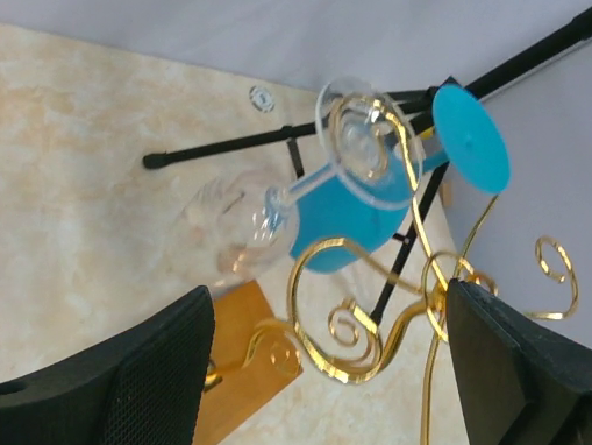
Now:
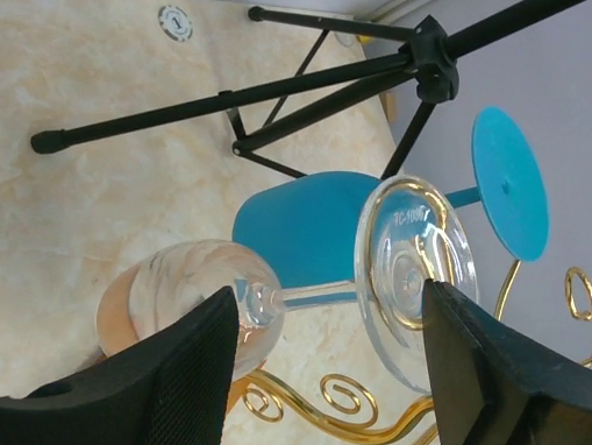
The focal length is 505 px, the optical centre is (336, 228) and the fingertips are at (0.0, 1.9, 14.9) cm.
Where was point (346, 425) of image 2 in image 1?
[346, 363]
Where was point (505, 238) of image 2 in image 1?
[472, 179]
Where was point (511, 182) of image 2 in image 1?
[473, 139]
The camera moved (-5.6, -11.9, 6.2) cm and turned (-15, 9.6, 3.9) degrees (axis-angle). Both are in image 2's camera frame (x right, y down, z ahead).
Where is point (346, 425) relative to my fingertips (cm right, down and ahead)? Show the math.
In image 1: (346, 363)
Lens distortion: small
Without the rotation = (346, 363) rotated by (15, -9.6, -3.9) degrees = (266, 230)
Disparity in y = 230 - 425 = -195 px
Pixels from centre = 230 - 228 = 2 px
Depth = (focal length * move down - pixels from centre * move ahead) / disparity = (505 * (-11.9) - 2 * 6.2) / (-195) = (-6009.5 - 12.4) / (-195) = -6021.9 / (-195) = 30.9 cm
Right of the camera = (x - centre x) * depth / focal length = (346 - 336) * 30.9 / 505 = 0.6 cm
Down from the camera = (y - centre y) * depth / focal length = (425 - 228) * 30.9 / 505 = 12.1 cm
From the fingertips = (right, down, depth) - fingertips = (0.6, 12.1, 30.9) - (0.0, 1.9, 14.9) = (0.6, 10.2, 16.0) cm
Would the fingertips close on that exact spot? no
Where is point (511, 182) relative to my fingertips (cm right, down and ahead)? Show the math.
In image 1: (473, 139)
Lens distortion: small
Without the rotation = (473, 139) rotated by (15, -9.6, -3.9) degrees = (381, -9)
Disparity in y = -9 - 182 = -191 px
Pixels from centre = -9 - 228 = -237 px
Depth = (focal length * move down - pixels from centre * move ahead) / disparity = (505 * (-11.9) - (-237) * 6.2) / (-191) = (-6009.5 - (-1469.4)) / (-191) = -4540.1 / (-191) = 23.8 cm
Right of the camera = (x - centre x) * depth / focal length = (511 - 336) * 23.8 / 505 = 8.2 cm
Down from the camera = (y - centre y) * depth / focal length = (182 - 228) * 23.8 / 505 = -2.2 cm
From the fingertips = (right, down, depth) - fingertips = (8.2, -2.2, 23.8) - (0.0, 1.9, 14.9) = (8.2, -4.1, 8.9) cm
Would the fingertips close on that exact spot? no
